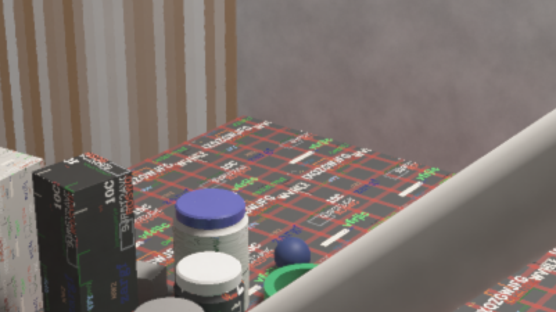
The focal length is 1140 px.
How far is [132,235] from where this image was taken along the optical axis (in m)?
1.125

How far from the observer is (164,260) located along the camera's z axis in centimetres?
134.9

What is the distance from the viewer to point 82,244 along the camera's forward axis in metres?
1.081

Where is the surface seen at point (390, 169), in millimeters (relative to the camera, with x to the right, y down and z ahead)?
(156, 19, 1598)

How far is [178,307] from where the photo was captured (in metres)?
0.973

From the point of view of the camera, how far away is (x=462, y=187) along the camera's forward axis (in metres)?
0.456

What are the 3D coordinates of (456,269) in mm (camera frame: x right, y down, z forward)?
(70, 45, 453)

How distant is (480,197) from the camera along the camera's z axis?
44.9 centimetres

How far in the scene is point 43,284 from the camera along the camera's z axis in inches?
44.98

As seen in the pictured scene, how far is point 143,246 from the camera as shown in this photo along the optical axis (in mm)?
1382

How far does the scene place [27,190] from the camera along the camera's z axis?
1183mm
